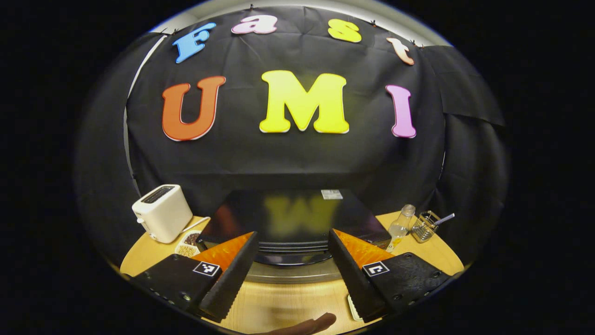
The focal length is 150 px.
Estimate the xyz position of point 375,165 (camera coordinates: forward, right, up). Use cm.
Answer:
(57.1, 34.0, 2.2)

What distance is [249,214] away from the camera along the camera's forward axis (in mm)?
262

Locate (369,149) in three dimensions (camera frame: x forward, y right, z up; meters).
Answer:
(0.550, 0.303, 0.097)

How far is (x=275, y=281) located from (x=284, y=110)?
0.576 metres

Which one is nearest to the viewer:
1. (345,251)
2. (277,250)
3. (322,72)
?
(345,251)

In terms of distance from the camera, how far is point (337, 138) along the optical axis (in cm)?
53.4

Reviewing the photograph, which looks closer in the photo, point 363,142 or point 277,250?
point 277,250

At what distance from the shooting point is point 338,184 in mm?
578

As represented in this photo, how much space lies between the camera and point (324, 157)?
0.546 meters

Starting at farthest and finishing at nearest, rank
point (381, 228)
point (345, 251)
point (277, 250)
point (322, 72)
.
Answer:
point (322, 72), point (381, 228), point (277, 250), point (345, 251)

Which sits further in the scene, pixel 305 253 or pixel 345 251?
pixel 305 253

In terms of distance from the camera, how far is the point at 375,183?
1.954 feet

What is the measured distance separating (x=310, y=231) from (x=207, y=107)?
0.563 metres

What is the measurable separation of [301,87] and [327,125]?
0.192m

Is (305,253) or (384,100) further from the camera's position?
(384,100)

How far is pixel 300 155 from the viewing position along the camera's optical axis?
1.760 feet

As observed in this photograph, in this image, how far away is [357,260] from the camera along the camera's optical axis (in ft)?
0.257

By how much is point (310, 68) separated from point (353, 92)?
20.7cm

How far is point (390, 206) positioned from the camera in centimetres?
65.3

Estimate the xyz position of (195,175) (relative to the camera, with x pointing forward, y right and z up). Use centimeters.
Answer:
(49.2, -39.8, -2.5)

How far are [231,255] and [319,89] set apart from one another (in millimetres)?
597

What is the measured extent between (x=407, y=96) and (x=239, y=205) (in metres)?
0.850

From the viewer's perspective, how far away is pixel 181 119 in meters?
0.425
